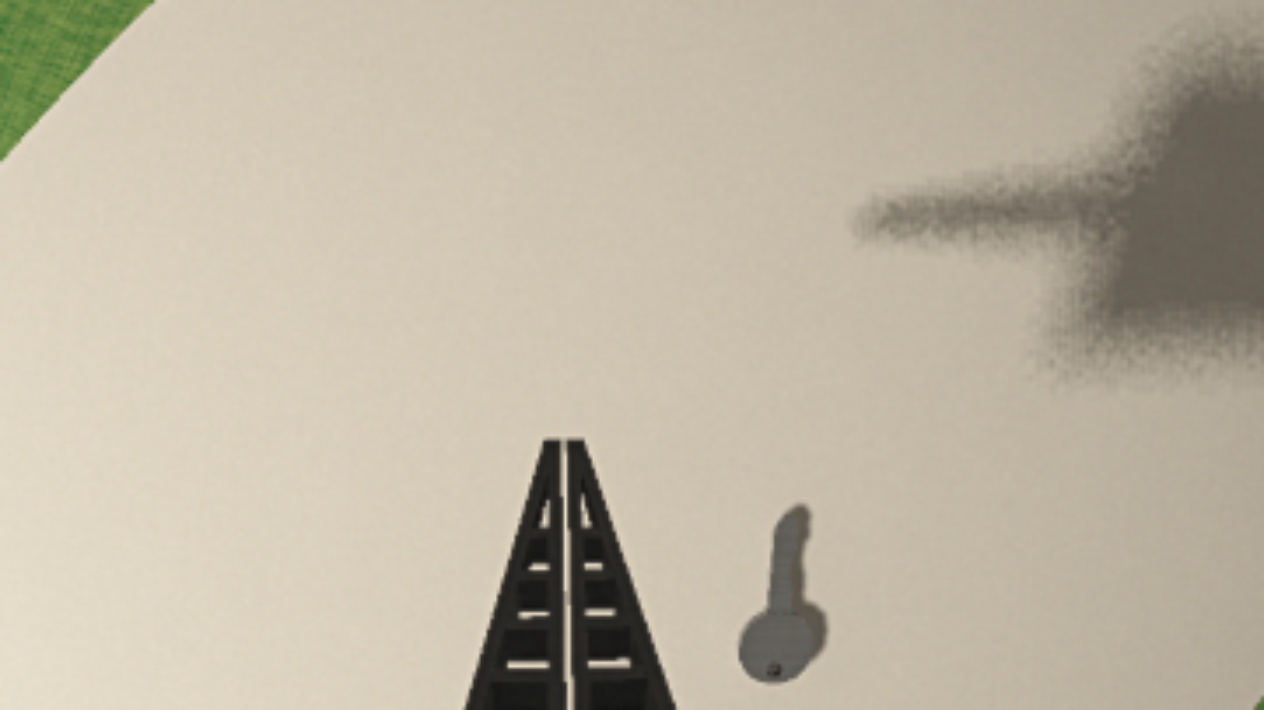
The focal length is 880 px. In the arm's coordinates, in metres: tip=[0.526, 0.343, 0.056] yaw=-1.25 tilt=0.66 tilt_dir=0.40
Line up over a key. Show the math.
Key: pixel (779, 620)
Where the gripper would land, going straight down: (578, 431)
Error right in the picture: about 0.048 m
Error up in the picture: about -0.049 m
Picture right, in the arm's axes = (cos(yaw), sin(yaw)) = (cos(-1.25), sin(-1.25)) = (0.315, -0.949)
Picture up, in the arm's axes = (-sin(yaw), cos(yaw)) = (0.949, 0.315)
Move = error right * picture right + error up * picture up = 0.048 * (0.315, -0.949) + (-0.049) * (0.949, 0.315) = (-0.031, -0.061) m
Target = tip + move = (0.526, 0.343) + (-0.031, -0.061) = (0.495, 0.282) m
Length of the move = sqrt((-0.031)^2 + (-0.061)^2) = 0.068 m
Lined up before the move (within 0.02 m)? 0.068 >= 0.02, so no
